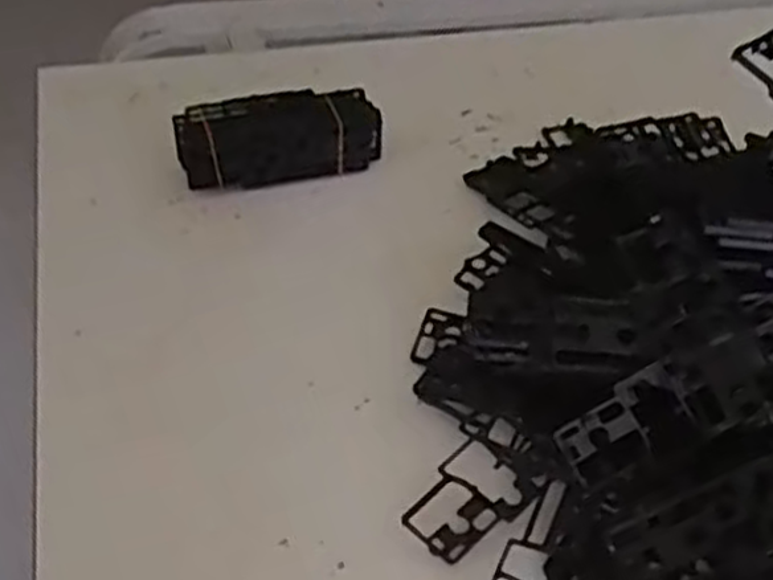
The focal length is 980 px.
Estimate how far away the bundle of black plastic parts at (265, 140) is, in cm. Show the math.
Edge pixels: (176, 154), (382, 123)
Real span ≈ 13.8 cm
Span in pixels = √((382 − 176)² + (154 − 123)²) = 208 px
Depth = focal length × real span ÷ span in pixels = 980 × 13.8 ÷ 208 = 65.0 cm
